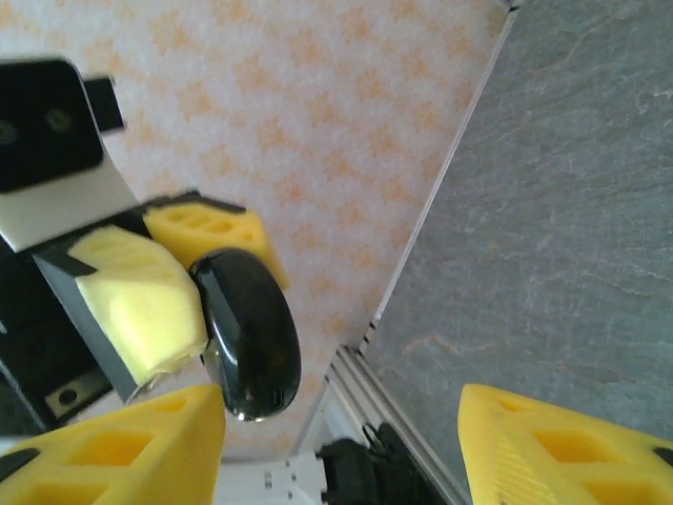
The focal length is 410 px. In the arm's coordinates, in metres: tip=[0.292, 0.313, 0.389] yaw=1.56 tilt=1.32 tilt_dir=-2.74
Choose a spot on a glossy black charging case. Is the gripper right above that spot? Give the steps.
Glossy black charging case: pixel (247, 337)
Spot straight below the gripper: right of the picture
Offset right in the picture ≈ -0.009 m
Offset up in the picture ≈ 0.015 m
Picture right, in the arm's axes = (cos(yaw), sin(yaw)) = (cos(1.56), sin(1.56)) = (0.011, 1.000)
Picture up, in the arm's axes = (-sin(yaw), cos(yaw)) = (-1.000, 0.011)
Move = offset right * picture right + offset up * picture up = -0.009 * (0.011, 1.000) + 0.015 * (-1.000, 0.011) = (-0.015, -0.009) m
Goal = tip + move = (0.292, 0.313) + (-0.015, -0.009) = (0.277, 0.304) m
Distance to move = sqrt((-0.015)^2 + (-0.009)^2) = 0.017 m
Lined up (within 0.02 m)? 0.017 < 0.02, so yes
